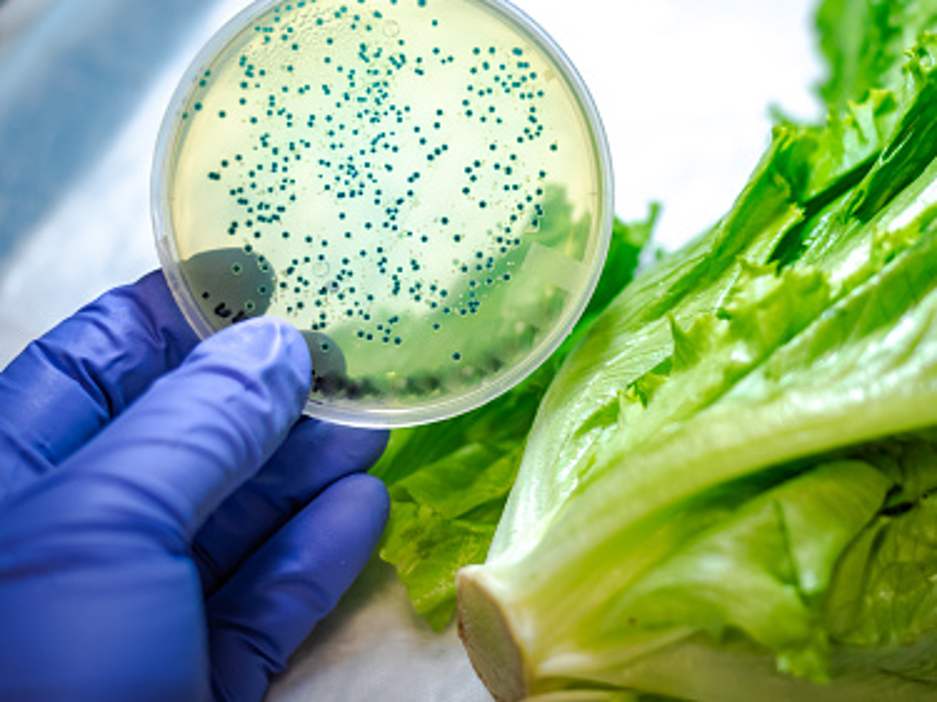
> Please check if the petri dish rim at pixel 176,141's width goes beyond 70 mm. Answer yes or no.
yes
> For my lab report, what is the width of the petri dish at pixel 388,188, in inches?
3.6 in
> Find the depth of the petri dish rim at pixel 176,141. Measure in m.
0.293 m
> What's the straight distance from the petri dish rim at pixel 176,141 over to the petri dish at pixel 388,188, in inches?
1.7 in
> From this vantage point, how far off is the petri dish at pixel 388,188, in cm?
29.3 cm
